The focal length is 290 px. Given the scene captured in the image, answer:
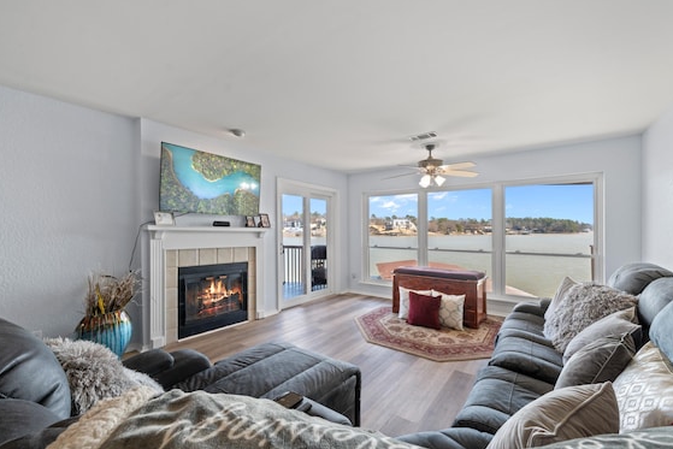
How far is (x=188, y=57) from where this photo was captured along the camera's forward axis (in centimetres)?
191

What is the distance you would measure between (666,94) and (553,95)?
0.88 meters

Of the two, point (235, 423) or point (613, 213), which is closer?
point (235, 423)

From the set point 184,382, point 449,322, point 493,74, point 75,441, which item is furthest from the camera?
point 449,322

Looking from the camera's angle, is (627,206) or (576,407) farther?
(627,206)

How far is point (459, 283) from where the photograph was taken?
366cm

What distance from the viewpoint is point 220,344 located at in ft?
10.4

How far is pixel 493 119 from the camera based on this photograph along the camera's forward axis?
9.18 feet

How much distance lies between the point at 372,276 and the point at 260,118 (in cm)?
364

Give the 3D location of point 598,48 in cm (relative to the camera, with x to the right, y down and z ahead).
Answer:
(160, -107, 166)

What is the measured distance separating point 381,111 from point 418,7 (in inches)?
48.9

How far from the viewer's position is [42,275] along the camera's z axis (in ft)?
8.53

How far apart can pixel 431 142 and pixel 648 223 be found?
8.08 feet

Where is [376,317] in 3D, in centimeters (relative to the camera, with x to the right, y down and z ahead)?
(57, 130, 400)

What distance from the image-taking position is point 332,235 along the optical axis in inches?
216

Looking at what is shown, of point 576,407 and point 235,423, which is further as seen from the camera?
point 576,407

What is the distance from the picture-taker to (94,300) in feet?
8.54

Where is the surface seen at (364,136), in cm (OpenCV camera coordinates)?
(34, -104, 338)

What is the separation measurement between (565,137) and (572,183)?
0.74 m

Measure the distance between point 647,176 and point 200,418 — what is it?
4.44 m

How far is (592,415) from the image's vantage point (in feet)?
2.34

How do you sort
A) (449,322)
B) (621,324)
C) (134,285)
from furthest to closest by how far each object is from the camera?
(449,322), (134,285), (621,324)

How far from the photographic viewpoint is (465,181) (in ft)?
14.5
